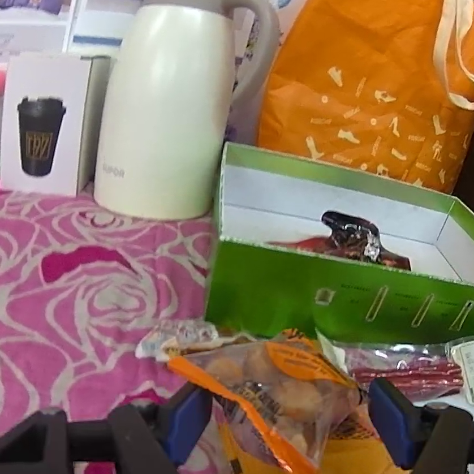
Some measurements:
If the rule is 'grab the black cup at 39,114 unless it is closer to the camera than the round brown snack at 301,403', should the black cup be grabbed?
Yes.
If this image were mirrored top-to-bottom, would the black cup then be to the right or left of the round brown snack?
Left.
If a camera held a short fixed distance away must tile images to capture a whole object, which of the round brown snack or the orange bag at 366,66 would need fewer tiles?
The round brown snack.
If someone blew on the black cup from the side facing the middle of the photo, which way would it drift in the image, left or right?
Left.
Towing the black cup and the round brown snack away from the lens together, is the round brown snack the trailing one?
Yes.
